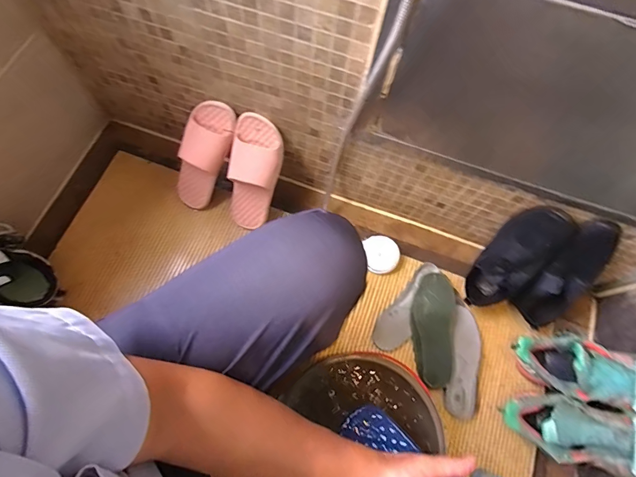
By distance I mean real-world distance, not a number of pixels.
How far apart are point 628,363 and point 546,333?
0.139 metres

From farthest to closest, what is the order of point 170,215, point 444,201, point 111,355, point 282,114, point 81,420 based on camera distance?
point 170,215 > point 444,201 > point 282,114 > point 111,355 > point 81,420

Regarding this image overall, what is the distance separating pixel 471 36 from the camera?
0.472 m

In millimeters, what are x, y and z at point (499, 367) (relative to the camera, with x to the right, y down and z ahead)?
(398, 284, 820)

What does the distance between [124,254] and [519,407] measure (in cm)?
90.4

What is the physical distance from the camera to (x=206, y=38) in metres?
0.608

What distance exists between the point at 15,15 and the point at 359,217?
2.703ft

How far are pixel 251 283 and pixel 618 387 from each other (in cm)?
72.3

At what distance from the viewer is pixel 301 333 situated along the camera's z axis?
375 mm

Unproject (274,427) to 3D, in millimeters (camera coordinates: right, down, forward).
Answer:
(-44, 186, 360)

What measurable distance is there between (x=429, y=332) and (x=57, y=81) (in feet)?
3.354

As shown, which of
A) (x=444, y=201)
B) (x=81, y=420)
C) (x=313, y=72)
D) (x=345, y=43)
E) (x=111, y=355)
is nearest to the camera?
(x=81, y=420)

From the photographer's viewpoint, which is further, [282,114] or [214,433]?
[282,114]

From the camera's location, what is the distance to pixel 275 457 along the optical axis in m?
0.364

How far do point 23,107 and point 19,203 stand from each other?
0.767ft

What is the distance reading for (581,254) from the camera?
2.382ft

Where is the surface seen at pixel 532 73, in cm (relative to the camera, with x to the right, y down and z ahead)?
(28.5, -22.0, 49.9)

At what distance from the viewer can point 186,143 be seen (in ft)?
2.579

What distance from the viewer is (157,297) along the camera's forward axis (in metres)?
0.400

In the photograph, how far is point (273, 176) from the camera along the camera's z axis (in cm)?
80.0

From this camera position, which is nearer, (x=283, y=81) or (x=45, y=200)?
(x=283, y=81)

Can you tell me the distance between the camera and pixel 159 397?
321mm

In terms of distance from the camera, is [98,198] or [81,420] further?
[98,198]
